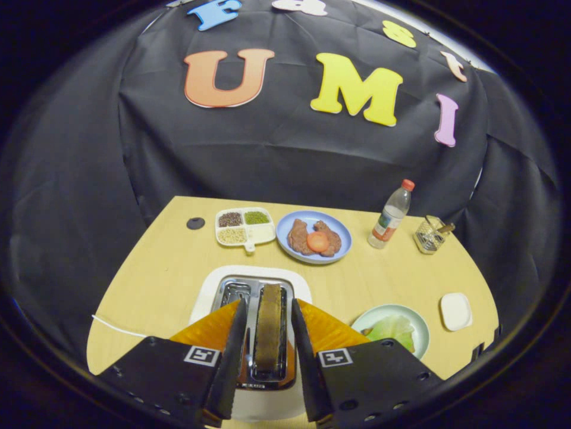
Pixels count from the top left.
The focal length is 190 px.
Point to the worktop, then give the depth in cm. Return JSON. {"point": [156, 280], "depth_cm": 31}
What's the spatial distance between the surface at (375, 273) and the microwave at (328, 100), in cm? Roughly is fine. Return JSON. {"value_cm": null}
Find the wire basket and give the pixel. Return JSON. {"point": null}
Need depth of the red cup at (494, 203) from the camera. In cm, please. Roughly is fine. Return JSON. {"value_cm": null}
